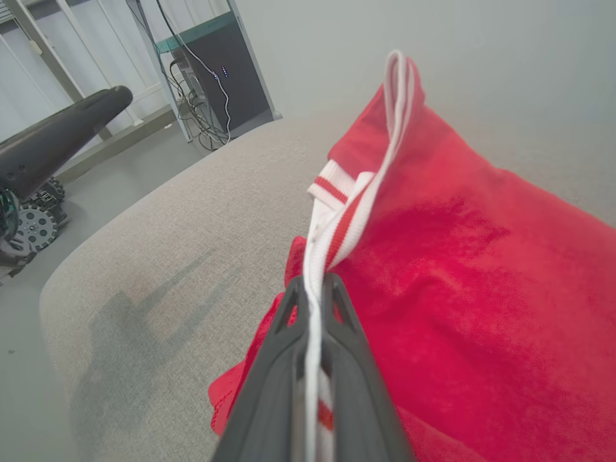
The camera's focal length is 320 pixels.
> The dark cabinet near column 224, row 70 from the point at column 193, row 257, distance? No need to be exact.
Straight line: 135 cm.
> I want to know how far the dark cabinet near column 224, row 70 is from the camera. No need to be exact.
About 143 cm from the camera.
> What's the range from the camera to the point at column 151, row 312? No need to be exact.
Somewhere near 28 cm.
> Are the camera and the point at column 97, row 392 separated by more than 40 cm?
no
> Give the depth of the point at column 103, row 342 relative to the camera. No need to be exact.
I'd say 27 cm.
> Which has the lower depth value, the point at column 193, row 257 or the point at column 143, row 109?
That would be the point at column 193, row 257.
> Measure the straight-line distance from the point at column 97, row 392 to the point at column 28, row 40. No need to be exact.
That's roughly 231 cm.
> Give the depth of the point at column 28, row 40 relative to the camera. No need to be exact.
Roughly 171 cm.
